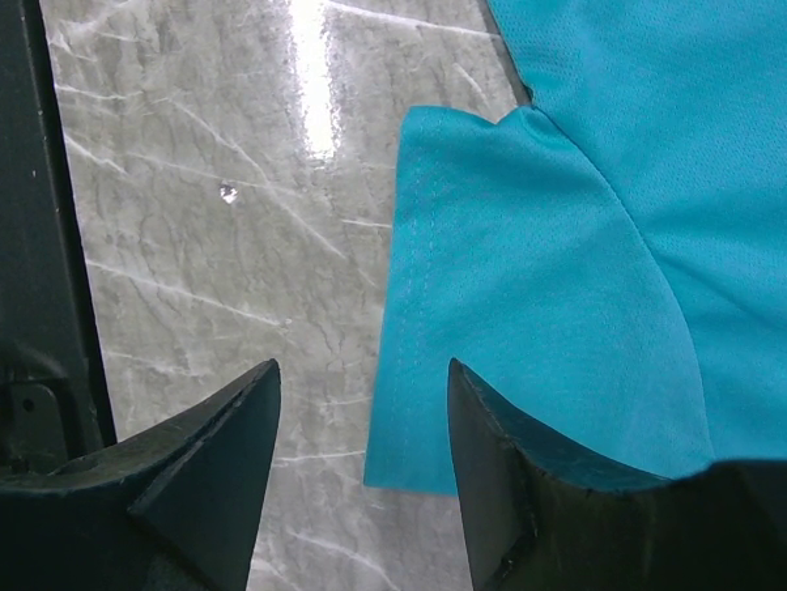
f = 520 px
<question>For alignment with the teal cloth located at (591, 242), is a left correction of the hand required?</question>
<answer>no</answer>
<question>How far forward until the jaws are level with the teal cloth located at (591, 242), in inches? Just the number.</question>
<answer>2.2</answer>
